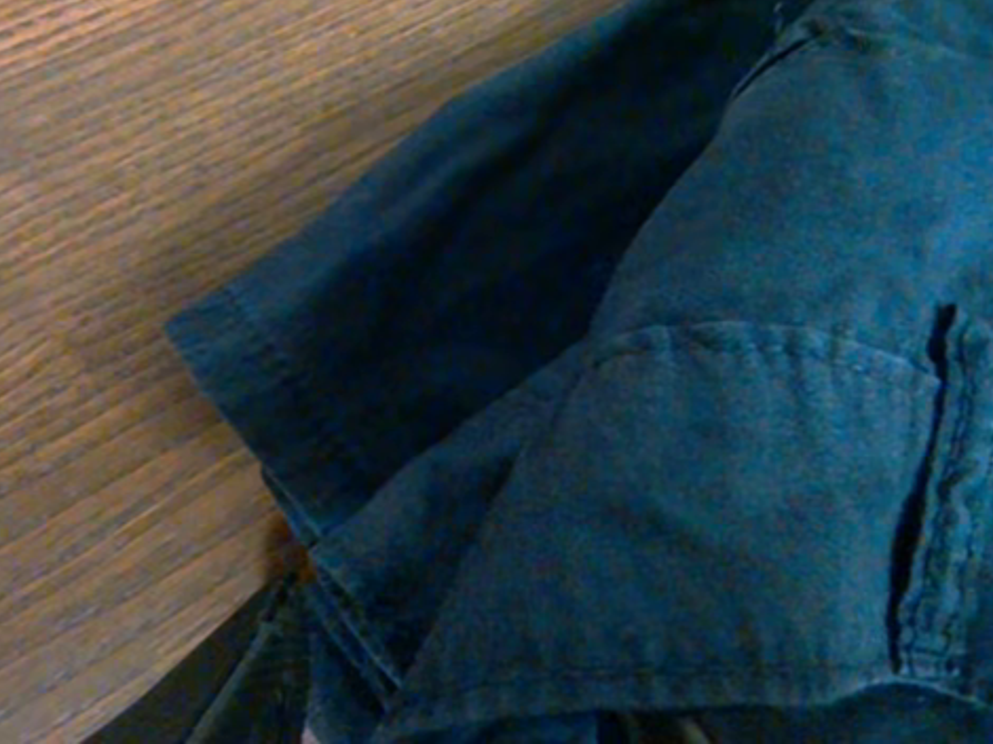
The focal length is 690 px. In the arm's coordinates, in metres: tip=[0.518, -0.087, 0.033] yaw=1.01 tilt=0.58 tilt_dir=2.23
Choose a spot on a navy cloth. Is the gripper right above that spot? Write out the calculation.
Navy cloth: at (571, 286)
Spot straight below the gripper: (402, 554)
Gap right in the image ≈ 0.033 m
Gap up in the image ≈ 0.053 m
Image right, in the arm's axes = (cos(yaw), sin(yaw)) = (cos(1.01), sin(1.01)) = (0.532, 0.847)
Image up, in the arm's axes = (-sin(yaw), cos(yaw)) = (-0.847, 0.532)
Move = gap right × image right + gap up × image up = 0.033 × (0.532, 0.847) + 0.053 × (-0.847, 0.532) = (-0.027, 0.056) m
Target = tip + move = (0.518, -0.087) + (-0.027, 0.056) = (0.491, -0.031) m
Length of the move = √((-0.027)² + 0.056²) = 0.062 m
Lined up (within 0.02 m)? 0.062 ≥ 0.02, so no
